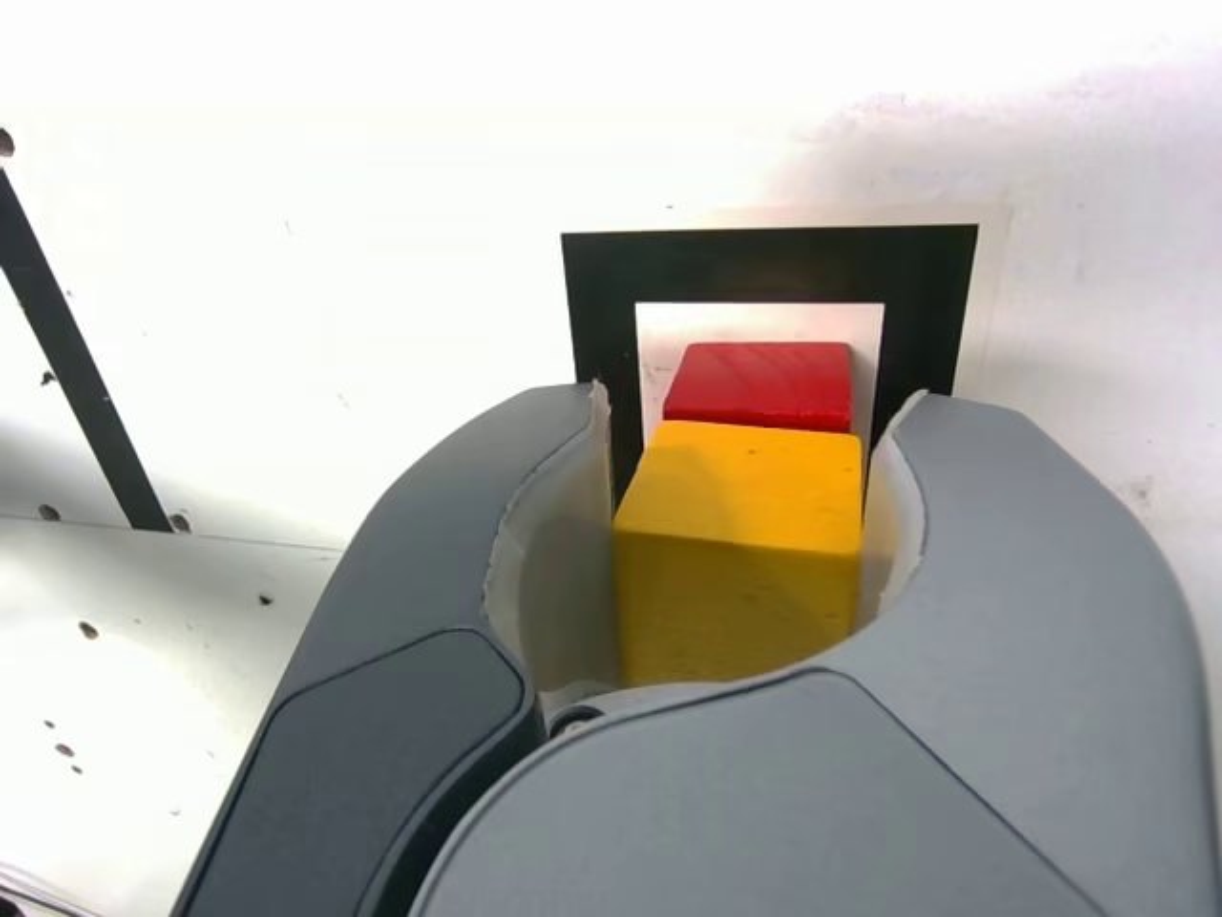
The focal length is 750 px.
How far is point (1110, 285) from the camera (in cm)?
16.4
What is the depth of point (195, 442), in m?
0.257
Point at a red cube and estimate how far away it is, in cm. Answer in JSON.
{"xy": [795, 386], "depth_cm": 16.5}
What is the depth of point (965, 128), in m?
0.156
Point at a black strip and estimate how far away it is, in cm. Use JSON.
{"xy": [83, 390], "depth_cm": 25.8}
